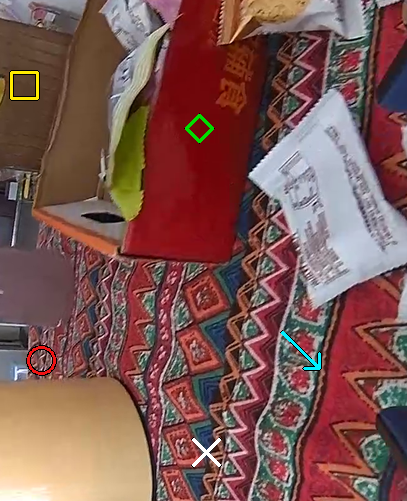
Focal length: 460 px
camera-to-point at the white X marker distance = 0.274 m
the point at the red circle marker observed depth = 0.602 m
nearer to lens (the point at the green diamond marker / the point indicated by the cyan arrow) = the point indicated by the cyan arrow
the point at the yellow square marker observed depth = 1.092 m
